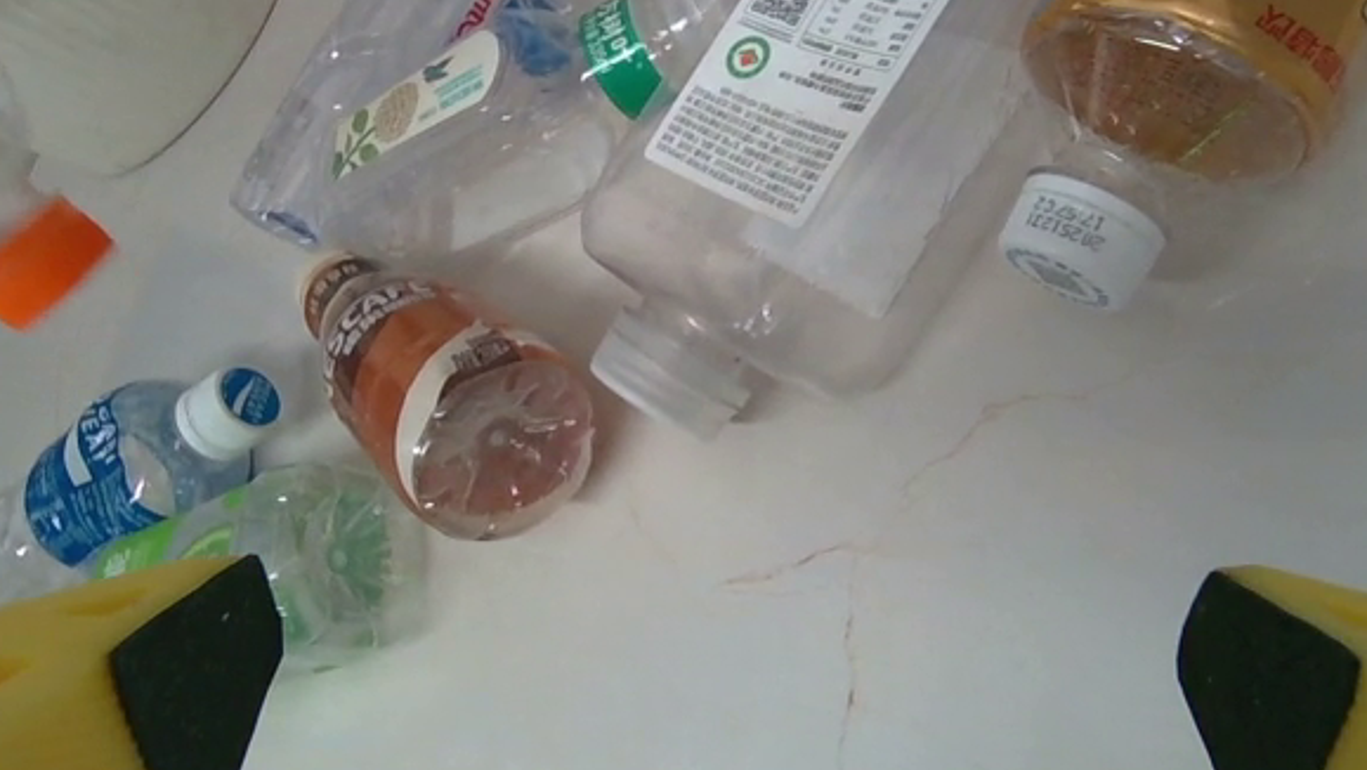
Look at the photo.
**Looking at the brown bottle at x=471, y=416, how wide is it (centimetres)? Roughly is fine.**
5 centimetres

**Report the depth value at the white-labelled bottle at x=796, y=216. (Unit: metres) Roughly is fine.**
0.21 metres

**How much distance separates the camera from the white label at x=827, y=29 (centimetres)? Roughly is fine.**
24 centimetres

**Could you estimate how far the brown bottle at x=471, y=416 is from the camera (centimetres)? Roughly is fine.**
24 centimetres

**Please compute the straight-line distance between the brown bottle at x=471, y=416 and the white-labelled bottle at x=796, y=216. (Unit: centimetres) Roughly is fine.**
10 centimetres

